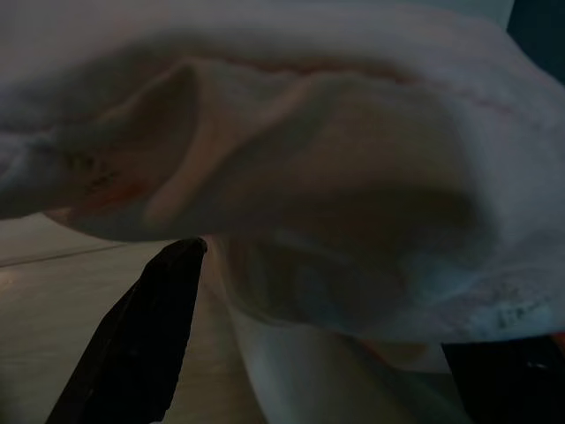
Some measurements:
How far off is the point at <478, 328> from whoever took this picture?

Somewhere near 6.4 cm.

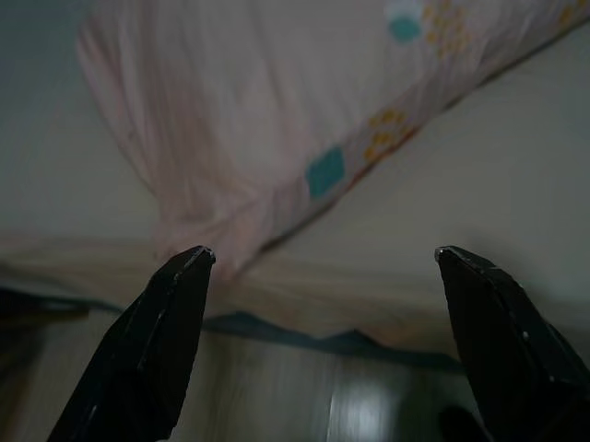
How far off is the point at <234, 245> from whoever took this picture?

Somewhere near 27.1 cm.

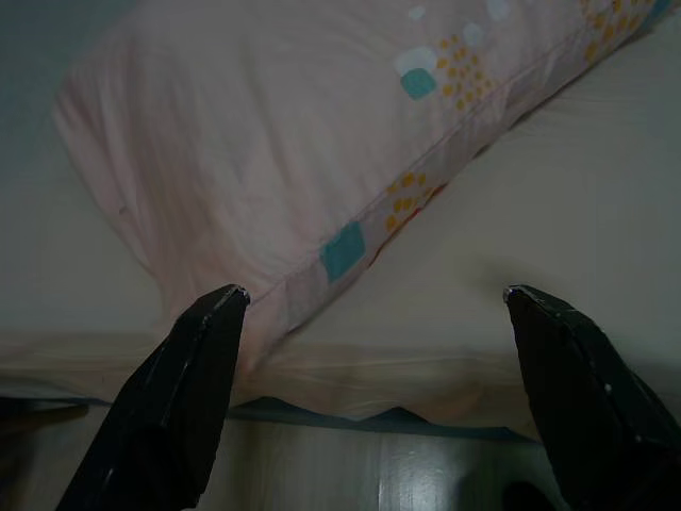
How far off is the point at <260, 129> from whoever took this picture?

Somewhere near 27.3 cm.

